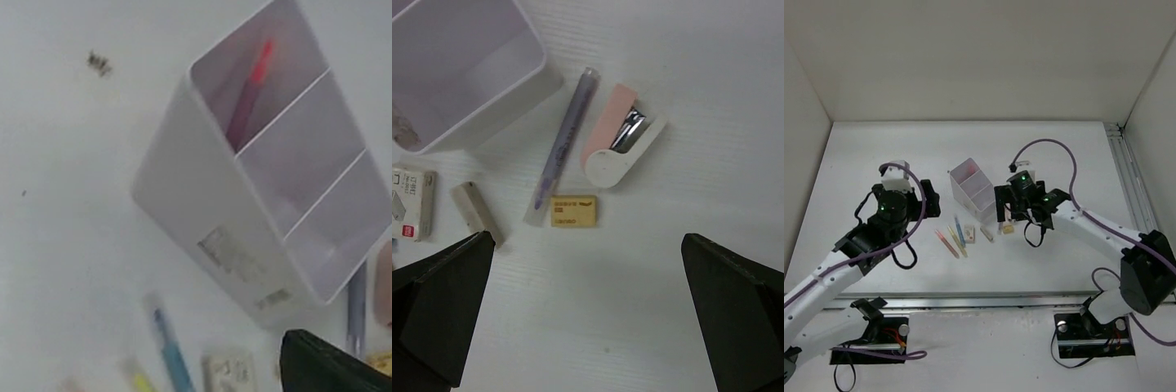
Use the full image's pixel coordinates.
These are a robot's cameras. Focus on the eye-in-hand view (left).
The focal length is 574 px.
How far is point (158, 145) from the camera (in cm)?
33.2
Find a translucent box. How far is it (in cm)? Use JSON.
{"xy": [193, 196], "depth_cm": 34.6}
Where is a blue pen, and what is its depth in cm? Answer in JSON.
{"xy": [183, 385], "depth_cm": 36.0}
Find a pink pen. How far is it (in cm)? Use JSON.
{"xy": [249, 88], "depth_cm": 35.9}
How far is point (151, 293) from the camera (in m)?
0.384
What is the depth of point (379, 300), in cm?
42.0
